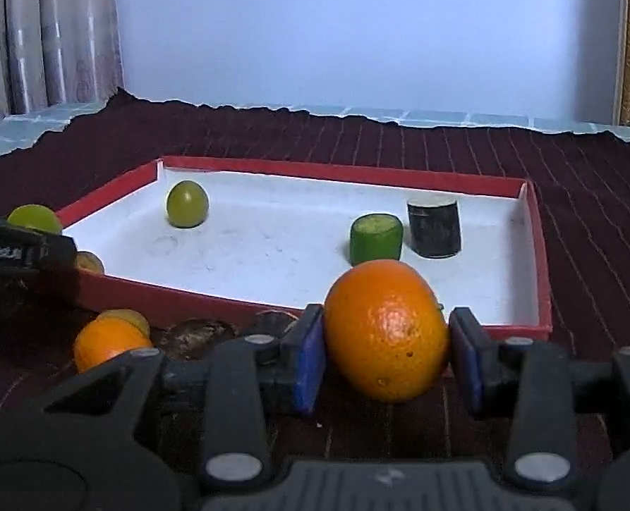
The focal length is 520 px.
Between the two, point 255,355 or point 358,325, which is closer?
point 255,355

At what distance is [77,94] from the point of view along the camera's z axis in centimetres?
124.9

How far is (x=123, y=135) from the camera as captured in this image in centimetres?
65.9

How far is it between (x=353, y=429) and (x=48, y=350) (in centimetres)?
16.8

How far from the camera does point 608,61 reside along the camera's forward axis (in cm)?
75.2

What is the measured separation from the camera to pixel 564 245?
0.331 meters

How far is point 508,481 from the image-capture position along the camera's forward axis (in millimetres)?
57

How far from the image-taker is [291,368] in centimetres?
9.6

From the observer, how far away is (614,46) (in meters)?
0.735

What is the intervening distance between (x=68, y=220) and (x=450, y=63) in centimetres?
76.1

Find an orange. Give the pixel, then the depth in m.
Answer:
[386, 330], 0.121 m

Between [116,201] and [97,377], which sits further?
[116,201]

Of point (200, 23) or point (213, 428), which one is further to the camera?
point (200, 23)

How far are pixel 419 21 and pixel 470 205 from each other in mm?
652

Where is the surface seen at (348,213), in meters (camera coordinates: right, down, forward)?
(0.025, -0.031, 0.397)

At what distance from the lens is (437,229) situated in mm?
320

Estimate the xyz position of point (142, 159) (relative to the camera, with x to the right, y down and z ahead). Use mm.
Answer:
(-194, -102, 559)
